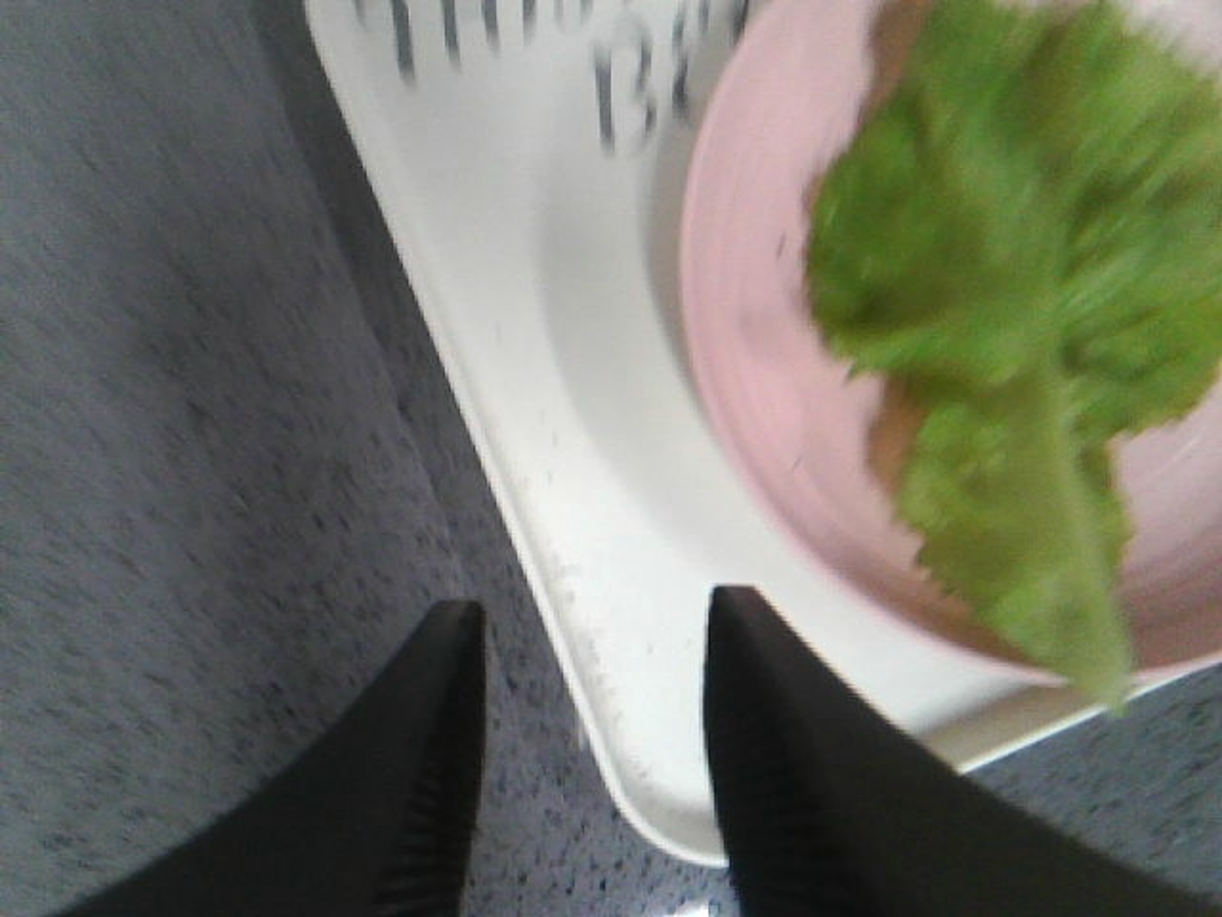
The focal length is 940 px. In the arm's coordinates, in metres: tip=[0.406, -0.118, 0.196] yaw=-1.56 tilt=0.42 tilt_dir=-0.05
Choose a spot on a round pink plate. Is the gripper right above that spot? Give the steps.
Round pink plate: pixel (787, 409)
Spot straight below the gripper: (567, 557)
Gap right in the image: about 0.055 m
Gap up in the image: about 0.038 m
Image right, in the arm's axes = (cos(yaw), sin(yaw)) = (cos(-1.56), sin(-1.56)) = (0.011, -1.000)
Image up, in the arm's axes = (-sin(yaw), cos(yaw)) = (1.000, 0.011)
Move = gap right * image right + gap up * image up = 0.055 * (0.011, -1.000) + 0.038 * (1.000, 0.011) = (0.039, -0.055) m
New position = tip + move = (0.406, -0.118) + (0.039, -0.055) = (0.445, -0.173) m
Length of the move = sqrt(0.039^2 + (-0.055)^2) = 0.067 m
Lined up (within 0.02 m)? 0.067 >= 0.02, so no
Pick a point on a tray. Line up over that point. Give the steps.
Tray: pixel (524, 128)
Spot straight below the gripper: (567, 557)
Gap right in the image: about -0.012 m
Gap up in the image: about 0.113 m
Image right, in the arm's axes = (cos(yaw), sin(yaw)) = (cos(-1.56), sin(-1.56)) = (0.011, -1.000)
Image up, in the arm's axes = (-sin(yaw), cos(yaw)) = (1.000, 0.011)
Move = gap right * image right + gap up * image up = -0.012 * (0.011, -1.000) + 0.113 * (1.000, 0.011) = (0.113, 0.013) m
New position = tip + move = (0.406, -0.118) + (0.113, 0.013) = (0.519, -0.105) m
Length of the move = sqrt(0.113^2 + 0.013^2) = 0.114 m
Already lined up (within 0.02 m)? 0.114 >= 0.02, so no
